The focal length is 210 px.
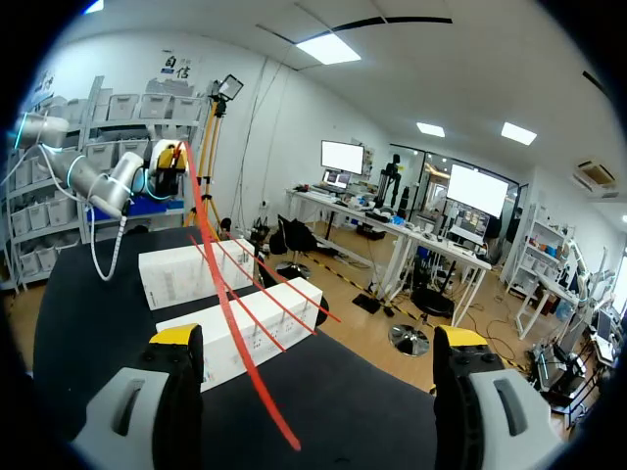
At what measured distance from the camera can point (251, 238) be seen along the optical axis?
2.383 meters

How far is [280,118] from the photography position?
2.665 metres

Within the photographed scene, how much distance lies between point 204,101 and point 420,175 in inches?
210.89

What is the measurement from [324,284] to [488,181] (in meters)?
1.925

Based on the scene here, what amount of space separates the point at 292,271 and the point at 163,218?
1.553 meters

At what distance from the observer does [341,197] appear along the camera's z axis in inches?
92.86

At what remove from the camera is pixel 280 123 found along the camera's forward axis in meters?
2.696

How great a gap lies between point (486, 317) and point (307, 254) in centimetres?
252.0

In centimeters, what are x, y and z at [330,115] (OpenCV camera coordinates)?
(22.3, -233.4, 336.1)

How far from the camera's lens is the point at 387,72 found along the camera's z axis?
2039mm

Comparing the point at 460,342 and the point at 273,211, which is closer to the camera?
the point at 460,342

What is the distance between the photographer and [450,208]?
2.459 meters

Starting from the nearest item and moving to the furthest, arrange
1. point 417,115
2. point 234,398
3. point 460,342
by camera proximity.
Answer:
point 460,342 → point 234,398 → point 417,115

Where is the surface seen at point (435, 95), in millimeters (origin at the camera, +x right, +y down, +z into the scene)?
(1755, -2170, 2164)

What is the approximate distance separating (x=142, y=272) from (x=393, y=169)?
4.118 meters

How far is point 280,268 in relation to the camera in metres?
2.160

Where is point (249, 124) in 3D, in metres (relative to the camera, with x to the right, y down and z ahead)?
(-0.926, -1.535, 2.342)

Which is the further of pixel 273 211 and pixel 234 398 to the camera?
pixel 273 211

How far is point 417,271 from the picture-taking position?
8.463 feet

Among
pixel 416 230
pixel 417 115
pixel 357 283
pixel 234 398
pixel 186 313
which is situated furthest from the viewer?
pixel 417 115

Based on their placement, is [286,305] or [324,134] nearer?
[286,305]

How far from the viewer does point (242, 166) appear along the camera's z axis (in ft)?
8.279

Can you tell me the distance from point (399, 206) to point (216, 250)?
193.70 inches
